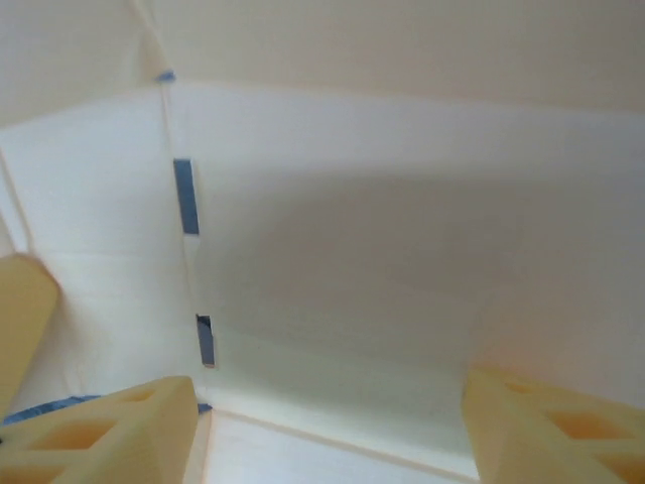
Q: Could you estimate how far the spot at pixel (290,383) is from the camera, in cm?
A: 10.6 centimeters
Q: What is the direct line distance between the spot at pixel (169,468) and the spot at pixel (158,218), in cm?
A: 5.5 centimeters
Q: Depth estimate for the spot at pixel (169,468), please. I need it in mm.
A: 81 millimeters
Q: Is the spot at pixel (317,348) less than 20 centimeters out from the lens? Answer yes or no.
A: Yes
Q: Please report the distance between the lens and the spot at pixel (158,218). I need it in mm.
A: 96 millimeters
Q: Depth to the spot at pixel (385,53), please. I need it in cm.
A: 6.9 centimeters
